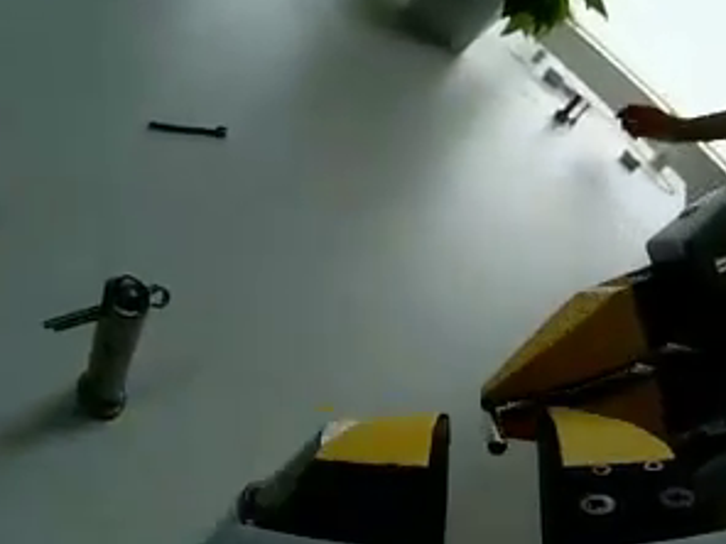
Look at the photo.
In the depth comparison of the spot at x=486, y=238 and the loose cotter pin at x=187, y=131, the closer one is the loose cotter pin at x=187, y=131.
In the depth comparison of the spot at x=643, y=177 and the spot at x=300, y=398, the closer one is the spot at x=300, y=398.
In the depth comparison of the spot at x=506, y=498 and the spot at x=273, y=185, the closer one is the spot at x=506, y=498.
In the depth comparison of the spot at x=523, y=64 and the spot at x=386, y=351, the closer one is the spot at x=386, y=351.
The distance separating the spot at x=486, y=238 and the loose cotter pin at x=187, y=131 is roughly 9.8 inches.
